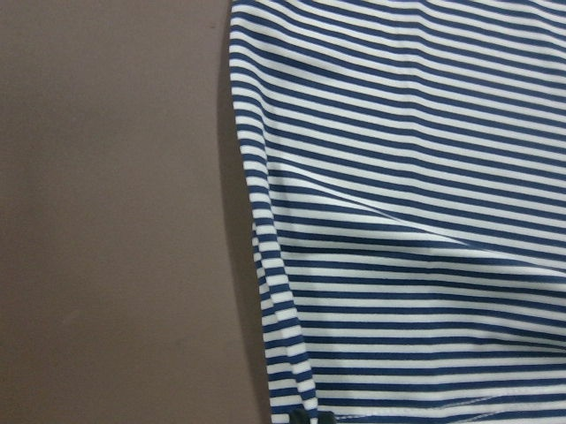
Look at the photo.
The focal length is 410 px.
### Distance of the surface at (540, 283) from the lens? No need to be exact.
It's roughly 18 centimetres from the lens.

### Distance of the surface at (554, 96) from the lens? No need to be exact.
It's roughly 21 centimetres from the lens.

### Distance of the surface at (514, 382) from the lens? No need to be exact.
It's roughly 18 centimetres from the lens.

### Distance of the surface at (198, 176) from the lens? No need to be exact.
It's roughly 17 centimetres from the lens.

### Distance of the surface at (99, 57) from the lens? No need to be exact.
It's roughly 17 centimetres from the lens.

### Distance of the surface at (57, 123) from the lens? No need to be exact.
It's roughly 17 centimetres from the lens.

